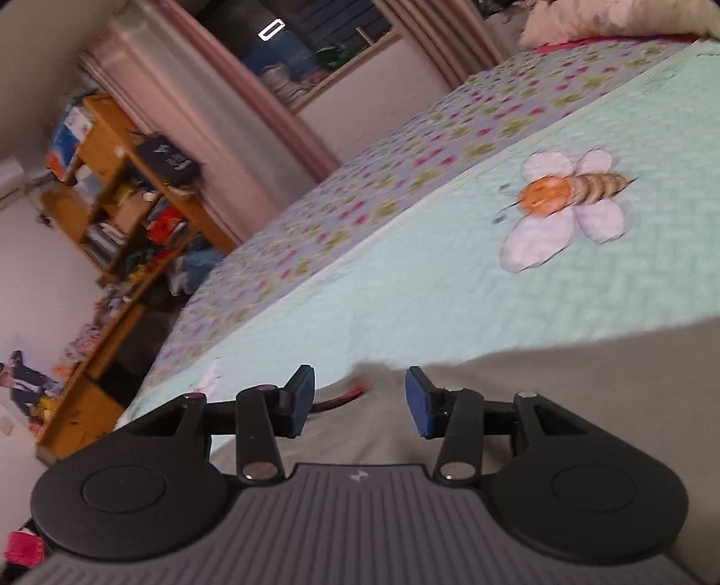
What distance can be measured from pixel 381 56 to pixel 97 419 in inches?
96.41

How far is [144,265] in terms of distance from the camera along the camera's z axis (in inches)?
73.84

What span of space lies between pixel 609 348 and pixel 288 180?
2.022 metres

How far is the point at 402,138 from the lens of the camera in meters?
0.889

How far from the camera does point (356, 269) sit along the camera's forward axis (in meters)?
0.439

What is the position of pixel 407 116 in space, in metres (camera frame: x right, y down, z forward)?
(0.280, -1.052, 1.808)

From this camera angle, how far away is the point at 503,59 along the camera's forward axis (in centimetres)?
141.1

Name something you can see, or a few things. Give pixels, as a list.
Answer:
- red-lined collar (346, 398)

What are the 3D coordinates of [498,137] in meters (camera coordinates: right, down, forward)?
(0.219, -0.248, 0.466)

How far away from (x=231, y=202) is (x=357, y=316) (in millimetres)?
1931

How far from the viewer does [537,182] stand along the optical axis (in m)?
0.307

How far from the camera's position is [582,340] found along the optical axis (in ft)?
0.546

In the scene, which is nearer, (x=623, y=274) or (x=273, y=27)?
(x=623, y=274)

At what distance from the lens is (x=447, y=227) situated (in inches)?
14.36

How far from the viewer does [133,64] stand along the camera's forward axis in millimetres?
1468

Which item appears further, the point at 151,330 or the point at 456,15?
the point at 151,330

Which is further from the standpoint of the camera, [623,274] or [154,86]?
[154,86]

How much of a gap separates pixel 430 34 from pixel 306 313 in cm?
185.9
